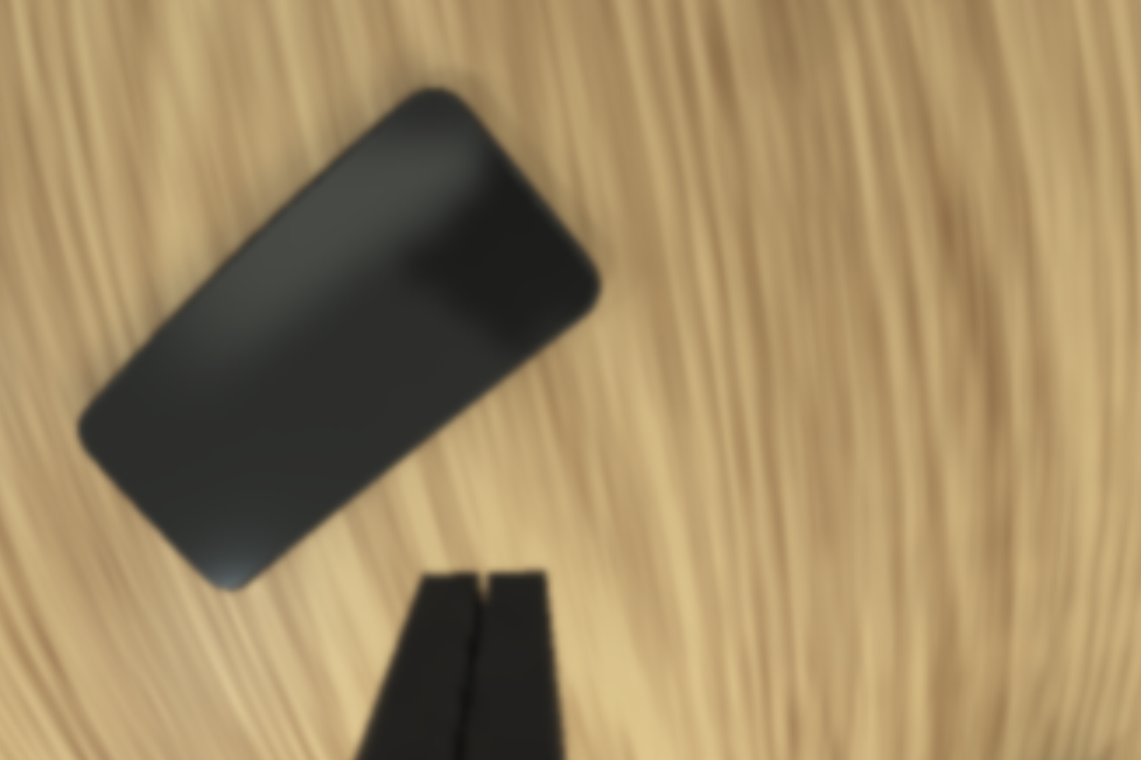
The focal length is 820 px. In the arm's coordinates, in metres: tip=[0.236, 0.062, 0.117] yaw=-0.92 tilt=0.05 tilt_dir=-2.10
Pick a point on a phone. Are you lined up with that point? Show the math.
Phone: at (337, 341)
Spot straight below the gripper: (507, 398)
Gap right in the picture ≈ -0.040 m
Gap up in the picture ≈ 0.019 m
Picture right, in the arm's axes = (cos(yaw), sin(yaw)) = (cos(-0.92), sin(-0.92)) = (0.606, -0.796)
Picture up, in the arm's axes = (-sin(yaw), cos(yaw)) = (0.796, 0.606)
Move = gap right · picture right + gap up · picture up = -0.040 · (0.606, -0.796) + 0.019 · (0.796, 0.606) = (-0.009, 0.043) m
New position = tip + move = (0.236, 0.062) + (-0.009, 0.043) = (0.227, 0.105) m
Length of the move = √((-0.009)² + 0.043²) = 0.044 m
Lined up (within 0.02 m)? 0.044 ≥ 0.02, so no
